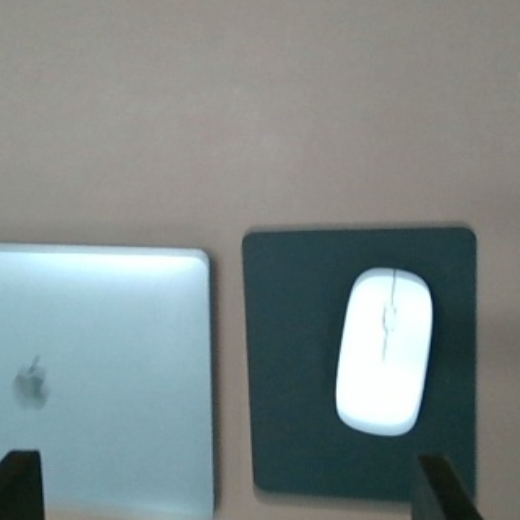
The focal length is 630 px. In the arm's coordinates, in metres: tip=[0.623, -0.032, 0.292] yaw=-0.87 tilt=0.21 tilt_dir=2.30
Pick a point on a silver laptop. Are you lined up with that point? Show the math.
Silver laptop: at (34, 379)
Spot straight below the gripper: (339, 296)
Error right in the picture ≈ -0.243 m
Error up in the picture ≈ -0.072 m
Picture right, in the arm's axes = (cos(yaw), sin(yaw)) = (cos(-0.87), sin(-0.87)) = (0.645, -0.764)
Picture up, in the arm's axes = (-sin(yaw), cos(yaw)) = (0.764, 0.645)
Move = error right × picture right + error up × picture up = -0.243 × (0.645, -0.764) + (-0.072) × (0.764, 0.645) = (-0.212, 0.139) m
Target = tip + move = (0.623, -0.032) + (-0.212, 0.139) = (0.411, 0.107) m
Distance to move = √((-0.212)² + 0.139²) = 0.254 m
Lined up (within 0.02 m)? 0.254 ≥ 0.02, so no
